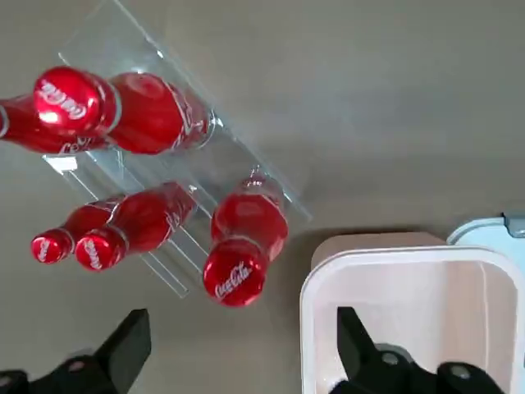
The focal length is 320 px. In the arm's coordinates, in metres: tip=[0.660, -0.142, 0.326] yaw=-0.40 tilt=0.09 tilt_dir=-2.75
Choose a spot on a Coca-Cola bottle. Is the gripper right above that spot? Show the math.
Coca-Cola bottle: pixel (52, 245)
Spot straight below the gripper: (272, 196)
Error right in the picture ≈ -0.184 m
Error up in the picture ≈ -0.006 m
Picture right, in the arm's axes = (cos(yaw), sin(yaw)) = (cos(-0.40), sin(-0.40)) = (0.921, -0.389)
Picture up, in the arm's axes = (-sin(yaw), cos(yaw)) = (0.389, 0.921)
Move = error right × picture right + error up × picture up = -0.184 × (0.921, -0.389) + (-0.006) × (0.389, 0.921) = (-0.172, 0.066) m
New position = tip + move = (0.660, -0.142) + (-0.172, 0.066) = (0.488, -0.076) m
Distance to move = √((-0.172)² + 0.066²) = 0.184 m
Lined up (within 0.02 m)? 0.184 ≥ 0.02, so no
